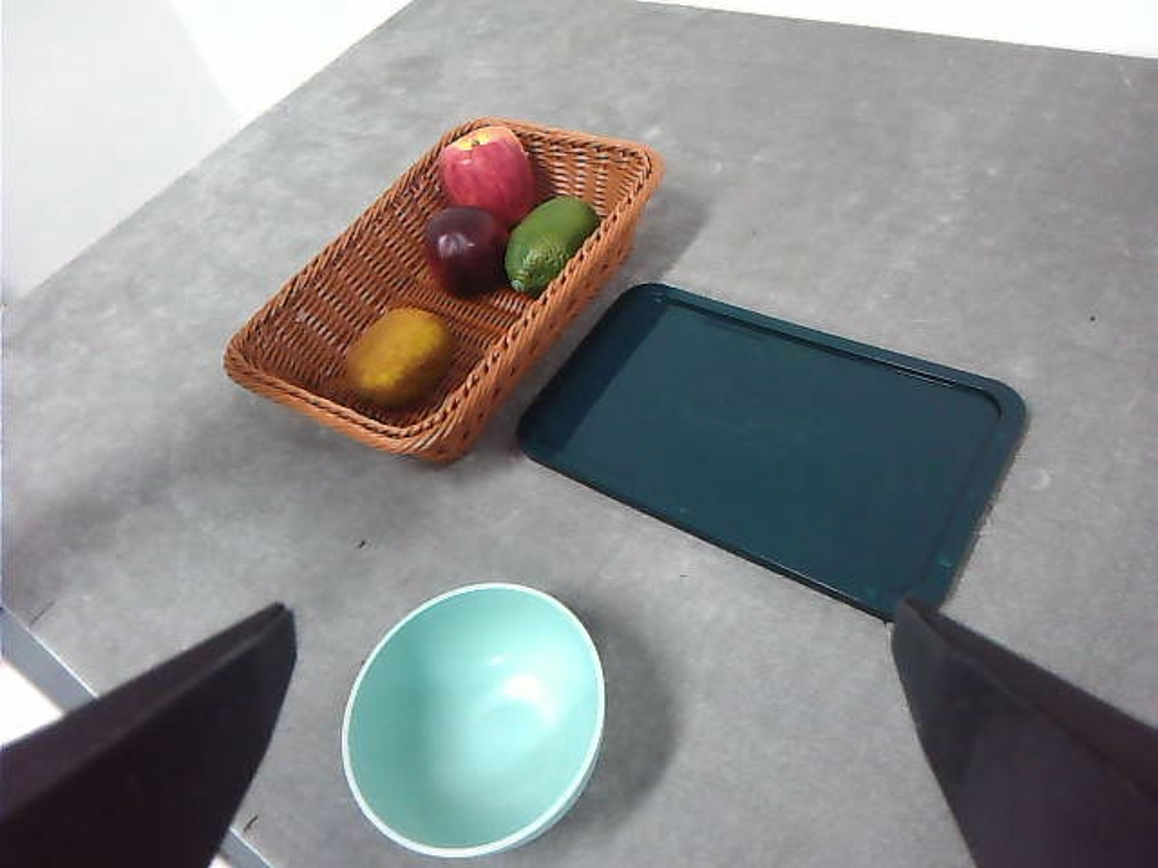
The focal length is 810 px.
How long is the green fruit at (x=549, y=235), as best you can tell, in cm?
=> 7.4 cm, roughly.
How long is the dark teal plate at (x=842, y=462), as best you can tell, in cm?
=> 26.4 cm, roughly.
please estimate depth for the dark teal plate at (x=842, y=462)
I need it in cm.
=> I'd estimate 45.8 cm.
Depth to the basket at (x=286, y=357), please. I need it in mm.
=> I'd say 559 mm.
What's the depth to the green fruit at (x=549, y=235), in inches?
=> That's 21.4 in.
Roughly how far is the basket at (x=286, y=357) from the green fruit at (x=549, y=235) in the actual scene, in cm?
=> Around 19.7 cm.
